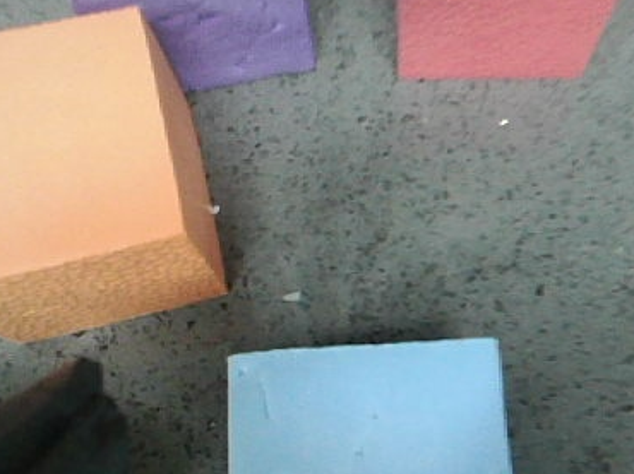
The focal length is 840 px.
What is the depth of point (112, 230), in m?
0.190
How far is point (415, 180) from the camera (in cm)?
26.2
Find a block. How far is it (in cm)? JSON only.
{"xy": [52, 183], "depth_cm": 19.2}
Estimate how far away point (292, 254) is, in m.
0.253
